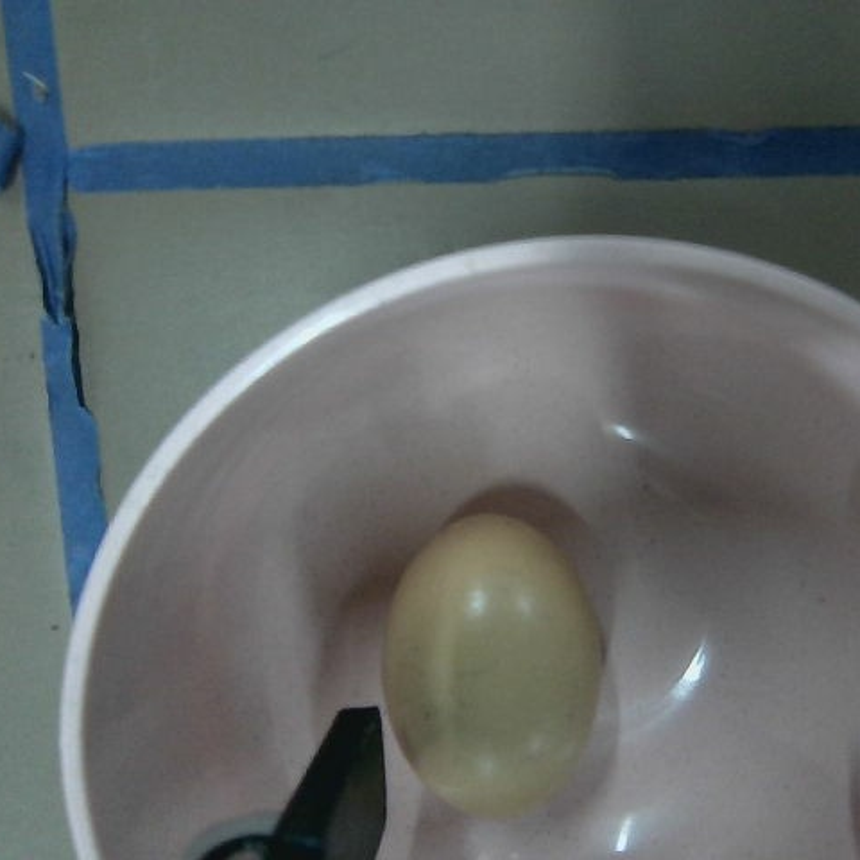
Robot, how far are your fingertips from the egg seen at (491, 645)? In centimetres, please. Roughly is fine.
3 cm
